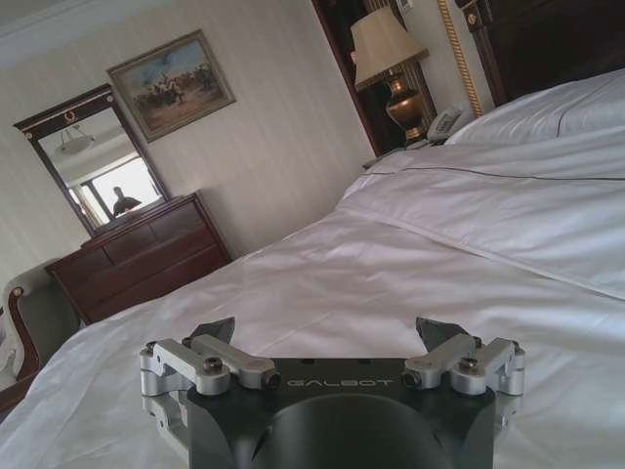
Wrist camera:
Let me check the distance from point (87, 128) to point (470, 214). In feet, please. They're about 10.1 feet apart.
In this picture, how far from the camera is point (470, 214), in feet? Maybe 2.4 feet.
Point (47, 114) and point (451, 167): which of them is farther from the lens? Point (47, 114) is further.
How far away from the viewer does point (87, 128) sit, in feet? It's about 9.6 feet away.
